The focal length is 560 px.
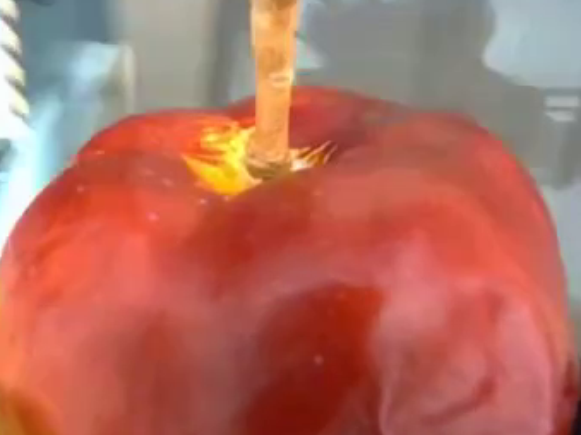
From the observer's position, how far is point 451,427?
0.06 m

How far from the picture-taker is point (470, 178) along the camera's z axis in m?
0.07

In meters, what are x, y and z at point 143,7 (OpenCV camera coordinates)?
(-0.047, -0.066, 0.173)

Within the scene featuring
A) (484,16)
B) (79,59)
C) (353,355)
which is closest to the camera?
(353,355)

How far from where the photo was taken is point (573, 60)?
156 mm

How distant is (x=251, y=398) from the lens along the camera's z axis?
5.2 centimetres

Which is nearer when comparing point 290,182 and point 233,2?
point 290,182

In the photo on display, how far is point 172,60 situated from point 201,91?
0.044 feet

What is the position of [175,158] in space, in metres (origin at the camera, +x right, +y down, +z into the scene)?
(-0.015, -0.008, 0.071)

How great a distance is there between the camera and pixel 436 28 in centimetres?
16.0

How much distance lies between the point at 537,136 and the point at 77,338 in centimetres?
14.7

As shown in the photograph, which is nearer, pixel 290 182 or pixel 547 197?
pixel 290 182

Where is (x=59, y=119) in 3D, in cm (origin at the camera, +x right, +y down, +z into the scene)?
(-7.5, -3.2, 17.3)

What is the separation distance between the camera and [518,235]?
69 millimetres

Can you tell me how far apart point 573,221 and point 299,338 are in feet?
0.46

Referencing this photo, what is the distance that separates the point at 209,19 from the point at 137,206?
125mm

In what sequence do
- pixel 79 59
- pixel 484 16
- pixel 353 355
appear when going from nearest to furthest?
pixel 353 355, pixel 484 16, pixel 79 59

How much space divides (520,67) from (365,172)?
0.371ft

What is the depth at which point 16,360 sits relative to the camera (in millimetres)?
53

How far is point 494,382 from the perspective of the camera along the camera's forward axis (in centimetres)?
5.9

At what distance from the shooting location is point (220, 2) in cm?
16.7

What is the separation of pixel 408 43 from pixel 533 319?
4.57 inches

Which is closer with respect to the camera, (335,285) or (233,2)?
(335,285)
